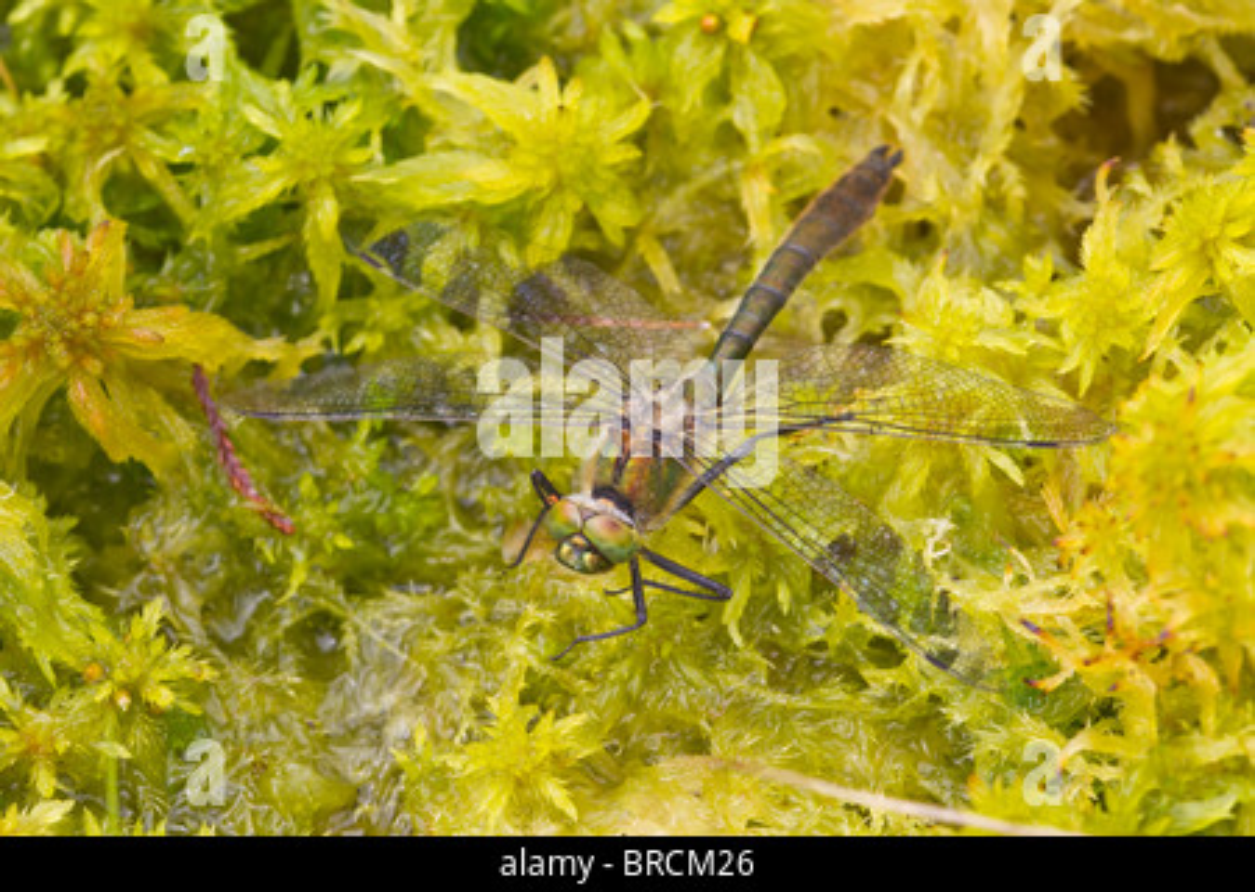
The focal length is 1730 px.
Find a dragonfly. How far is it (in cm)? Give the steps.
Pixel: (670, 439)
Edge pixels: (235, 397), (1097, 439)
Size in pixels = √((1097 - 235)² + (439 - 397)²) = 863 px
Real size ≈ 6.6 cm
Distance from the camera = focal length × real size / size in pixels = 1730 × 6.6 / 863 = 13.2 cm
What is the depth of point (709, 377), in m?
0.14
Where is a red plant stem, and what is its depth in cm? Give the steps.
Pixel: (235, 458)
Edge pixels: (193, 366), (285, 533)
Size in pixels = √((285 - 193)² + (533 - 366)²) = 191 px
Real size ≈ 1.5 cm
Distance from the camera = focal length × real size / size in pixels = 1730 × 1.5 / 191 = 13.6 cm
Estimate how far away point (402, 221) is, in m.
0.14
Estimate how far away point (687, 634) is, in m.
0.13
